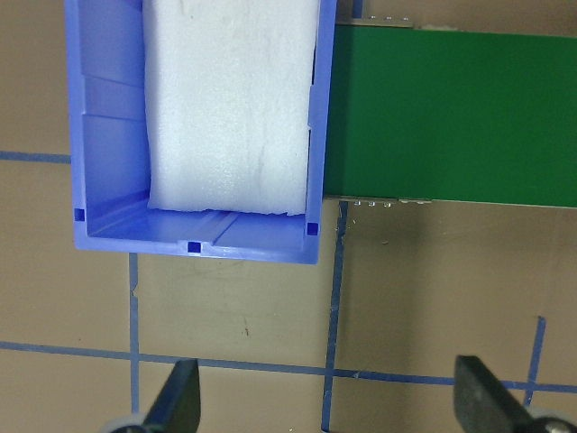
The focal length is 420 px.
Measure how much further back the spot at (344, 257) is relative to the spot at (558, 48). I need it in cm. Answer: 11.9 cm
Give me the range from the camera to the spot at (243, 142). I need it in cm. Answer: 42.6 cm
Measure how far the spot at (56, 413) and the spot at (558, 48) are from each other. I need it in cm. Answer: 69.0 cm
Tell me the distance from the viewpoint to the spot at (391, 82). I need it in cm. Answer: 37.1 cm
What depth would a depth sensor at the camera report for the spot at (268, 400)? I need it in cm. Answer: 51.8 cm
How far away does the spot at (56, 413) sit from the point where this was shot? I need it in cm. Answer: 53.7 cm
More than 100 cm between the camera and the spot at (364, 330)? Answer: no
